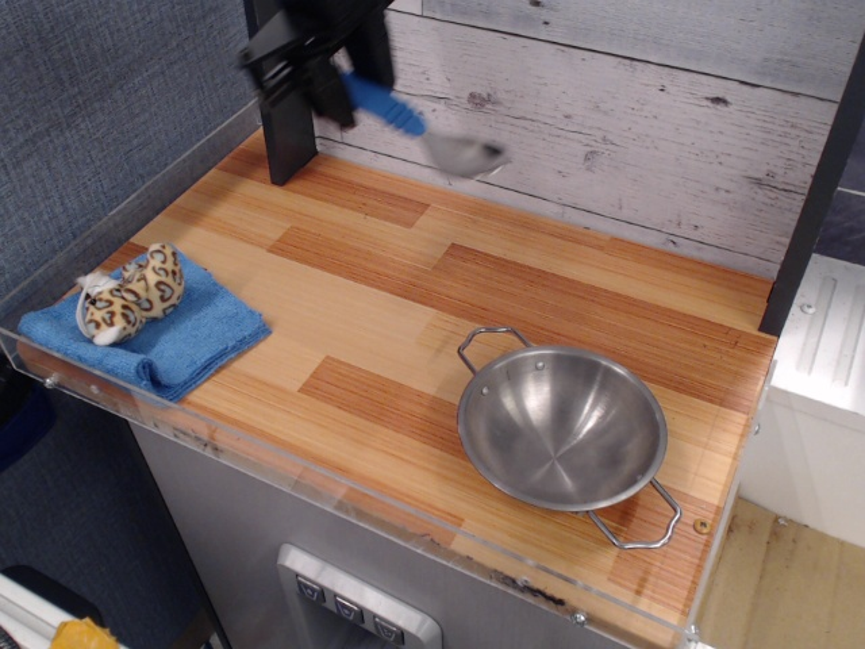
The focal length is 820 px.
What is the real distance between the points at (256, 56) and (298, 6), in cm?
3.1
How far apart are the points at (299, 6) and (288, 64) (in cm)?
3.0
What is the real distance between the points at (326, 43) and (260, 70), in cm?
4.0
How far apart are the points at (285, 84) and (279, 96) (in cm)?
0.7
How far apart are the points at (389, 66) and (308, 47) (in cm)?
5.3
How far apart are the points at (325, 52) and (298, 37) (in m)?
0.021
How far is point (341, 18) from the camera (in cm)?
37.2
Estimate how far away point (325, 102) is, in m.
0.416
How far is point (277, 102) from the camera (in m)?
0.403
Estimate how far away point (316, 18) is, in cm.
38.3
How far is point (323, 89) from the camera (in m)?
0.409
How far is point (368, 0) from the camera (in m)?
0.380
